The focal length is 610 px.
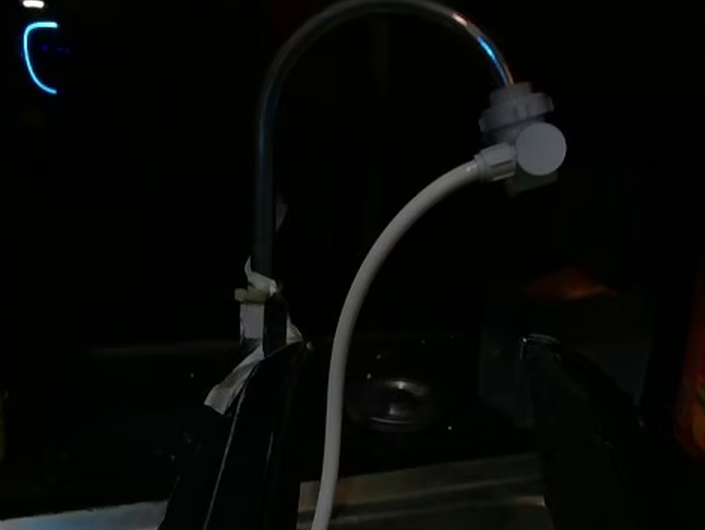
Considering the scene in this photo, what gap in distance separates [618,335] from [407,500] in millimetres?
209

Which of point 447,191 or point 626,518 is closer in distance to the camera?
point 626,518

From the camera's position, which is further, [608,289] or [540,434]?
[608,289]

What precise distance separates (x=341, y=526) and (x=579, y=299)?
237 millimetres

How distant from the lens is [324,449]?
1.295 feet

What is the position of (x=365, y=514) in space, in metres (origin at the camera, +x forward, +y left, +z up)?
(0.396, -0.008, -0.164)

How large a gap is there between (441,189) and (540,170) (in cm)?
5.4

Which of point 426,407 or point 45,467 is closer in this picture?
point 45,467

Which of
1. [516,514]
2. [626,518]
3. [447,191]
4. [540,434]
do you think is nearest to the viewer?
[626,518]

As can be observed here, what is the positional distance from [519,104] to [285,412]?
11.47 inches

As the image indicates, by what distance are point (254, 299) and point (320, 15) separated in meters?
0.181

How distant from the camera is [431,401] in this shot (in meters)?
0.478

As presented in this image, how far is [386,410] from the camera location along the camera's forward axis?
463mm

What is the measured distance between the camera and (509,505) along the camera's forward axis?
0.407 m

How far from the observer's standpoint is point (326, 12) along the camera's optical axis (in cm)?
34.9

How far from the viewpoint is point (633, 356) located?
47.2 centimetres

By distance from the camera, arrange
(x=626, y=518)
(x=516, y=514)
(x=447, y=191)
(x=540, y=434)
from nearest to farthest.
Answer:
1. (x=626, y=518)
2. (x=540, y=434)
3. (x=447, y=191)
4. (x=516, y=514)

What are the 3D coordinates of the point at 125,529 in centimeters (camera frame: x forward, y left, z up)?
(36.1, 13.6, -15.8)

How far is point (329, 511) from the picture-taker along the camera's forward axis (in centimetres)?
38.4

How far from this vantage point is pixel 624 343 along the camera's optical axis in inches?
18.36

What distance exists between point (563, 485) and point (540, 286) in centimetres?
40.7

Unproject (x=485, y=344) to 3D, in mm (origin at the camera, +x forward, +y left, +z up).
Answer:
(487, -108, -64)

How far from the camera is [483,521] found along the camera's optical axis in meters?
0.404
